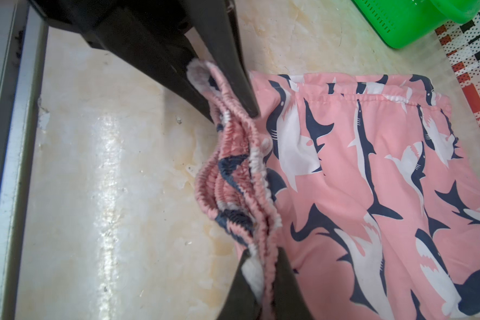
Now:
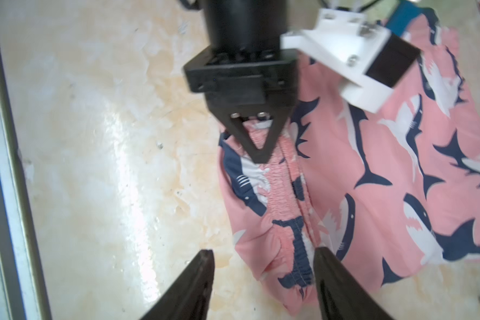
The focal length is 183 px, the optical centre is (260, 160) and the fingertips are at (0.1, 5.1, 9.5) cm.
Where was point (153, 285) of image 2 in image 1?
[147, 263]
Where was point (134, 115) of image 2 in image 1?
[159, 89]
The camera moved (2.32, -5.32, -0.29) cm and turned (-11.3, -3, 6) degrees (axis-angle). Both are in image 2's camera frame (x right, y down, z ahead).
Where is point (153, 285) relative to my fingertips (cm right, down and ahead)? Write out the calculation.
Same point in image 1: (147, 263)
Lens distortion: small
With the camera's turn undone = (147, 263) rotated by (11.3, 3, -6) degrees = (177, 227)
Shift in y = 227 - 285 = -58 px
Pixels from centre = 227 - 160 = 67 px
Depth = (focal length * move down - pixels from centre * move ahead) / shift = (183 * (-5.32) - 67 * (-0.29)) / (-58) = (-973.56 - (-19.43)) / (-58) = -954.13 / (-58) = 16.5 cm
Right of the camera ~ -9.8 cm
Down from the camera ~ 10.6 cm
Offset = (right, down, depth) - fingertips = (-9.8, 10.6, 16.5) - (0.1, 5.1, 9.5) = (-9.9, 5.5, 7.0) cm
Between the fingers? no
